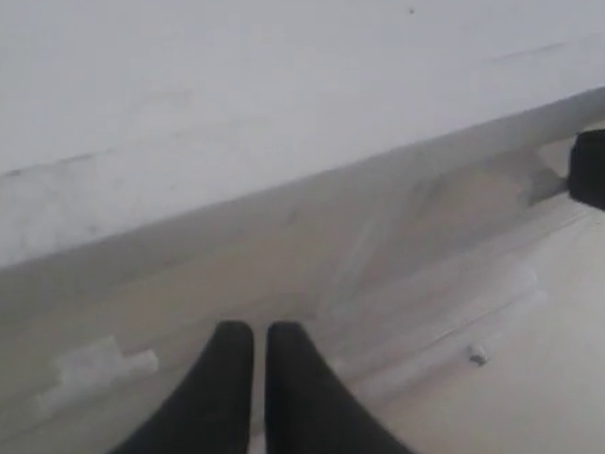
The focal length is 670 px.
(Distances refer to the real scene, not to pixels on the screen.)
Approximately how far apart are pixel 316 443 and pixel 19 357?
0.318 feet

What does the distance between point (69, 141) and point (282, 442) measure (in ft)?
0.242

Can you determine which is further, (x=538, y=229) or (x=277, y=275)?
(x=538, y=229)

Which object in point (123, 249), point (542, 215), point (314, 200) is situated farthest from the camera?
point (542, 215)

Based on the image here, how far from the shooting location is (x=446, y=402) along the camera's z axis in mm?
402

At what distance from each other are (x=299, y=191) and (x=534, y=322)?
0.361 meters

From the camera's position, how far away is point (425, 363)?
38.5 cm

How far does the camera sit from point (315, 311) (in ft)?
0.768

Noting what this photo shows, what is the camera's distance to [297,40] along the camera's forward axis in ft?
0.571

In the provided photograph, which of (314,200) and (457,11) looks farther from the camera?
(457,11)

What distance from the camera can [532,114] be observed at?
177 mm

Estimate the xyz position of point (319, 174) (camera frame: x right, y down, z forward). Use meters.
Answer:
(0.004, -0.011, 0.139)

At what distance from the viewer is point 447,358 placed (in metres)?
0.404

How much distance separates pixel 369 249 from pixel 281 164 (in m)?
0.093

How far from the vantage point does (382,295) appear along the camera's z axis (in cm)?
26.3

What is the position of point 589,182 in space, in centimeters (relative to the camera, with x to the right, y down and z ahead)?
(10.0, -1.6, 24.2)

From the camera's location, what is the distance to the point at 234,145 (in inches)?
5.27

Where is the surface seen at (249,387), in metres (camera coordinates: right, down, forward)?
(-0.007, 0.022, 0.094)

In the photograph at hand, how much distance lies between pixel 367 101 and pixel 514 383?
31.6cm

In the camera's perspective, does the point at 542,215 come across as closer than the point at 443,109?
No

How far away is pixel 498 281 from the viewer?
34.9 cm

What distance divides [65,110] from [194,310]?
0.225ft

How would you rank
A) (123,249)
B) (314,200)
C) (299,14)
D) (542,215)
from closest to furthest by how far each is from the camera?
(123,249)
(314,200)
(299,14)
(542,215)
